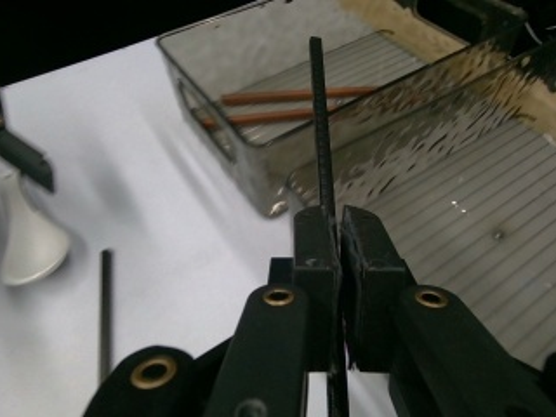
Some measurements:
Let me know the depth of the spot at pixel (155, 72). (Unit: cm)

40.8 cm

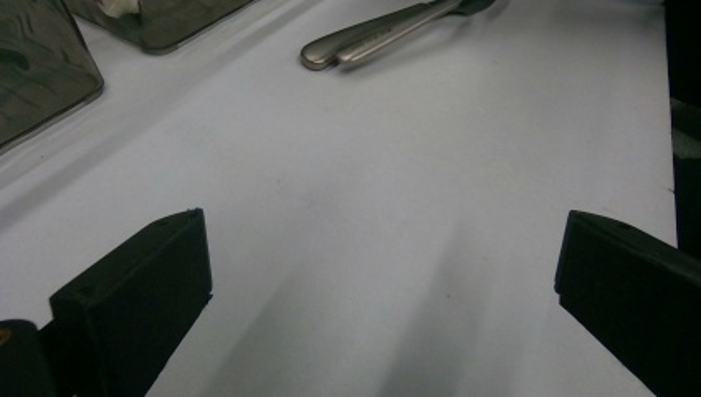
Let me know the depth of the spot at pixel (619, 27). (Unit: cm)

28.3 cm

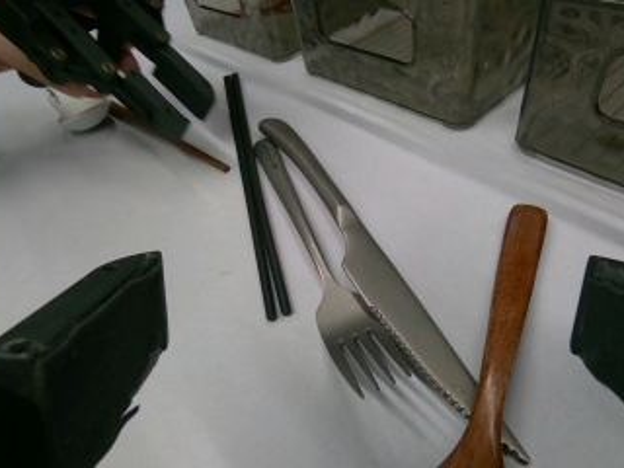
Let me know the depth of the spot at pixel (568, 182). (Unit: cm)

19.9 cm

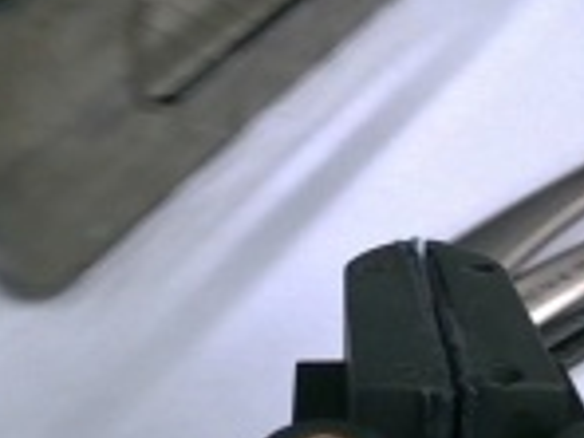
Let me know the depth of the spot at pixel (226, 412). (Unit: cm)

17.0 cm

